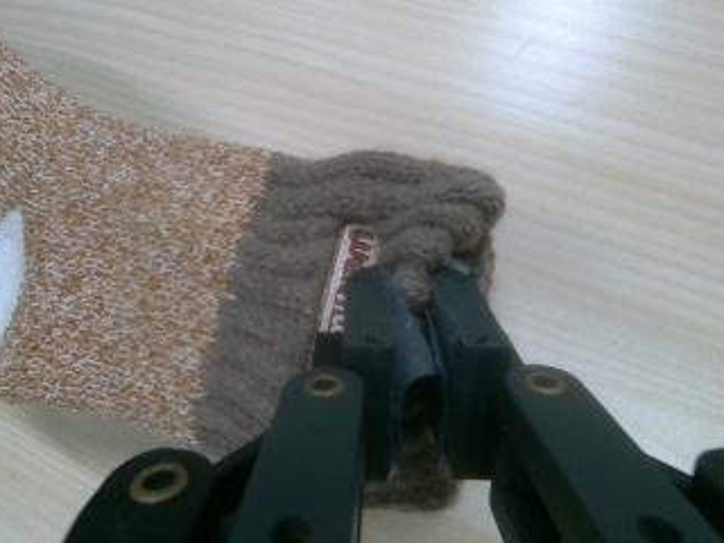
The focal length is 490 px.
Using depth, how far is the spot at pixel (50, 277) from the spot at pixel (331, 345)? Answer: Roughly 11.4 cm.
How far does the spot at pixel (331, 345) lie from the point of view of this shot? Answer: Roughly 8.4 cm.
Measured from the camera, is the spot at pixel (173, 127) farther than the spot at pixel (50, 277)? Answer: Yes.
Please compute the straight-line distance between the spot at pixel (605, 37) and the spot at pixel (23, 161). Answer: Roughly 26.3 cm.
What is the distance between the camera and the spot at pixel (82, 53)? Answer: Roughly 27.6 cm.
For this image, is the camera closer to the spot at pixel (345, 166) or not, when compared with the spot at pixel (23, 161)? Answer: Yes.
